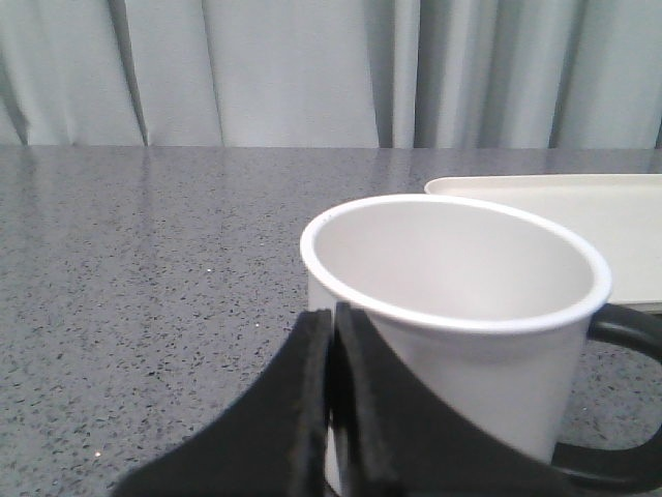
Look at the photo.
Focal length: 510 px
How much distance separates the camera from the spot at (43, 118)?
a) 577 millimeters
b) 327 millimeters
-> a) 577 millimeters
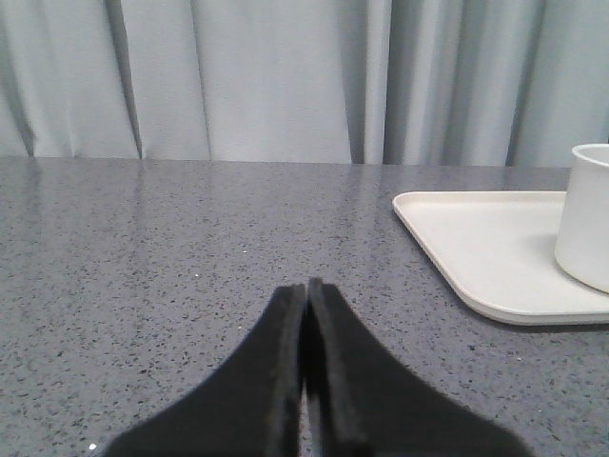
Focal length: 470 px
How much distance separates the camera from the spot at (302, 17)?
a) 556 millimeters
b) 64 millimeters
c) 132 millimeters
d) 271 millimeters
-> a) 556 millimeters
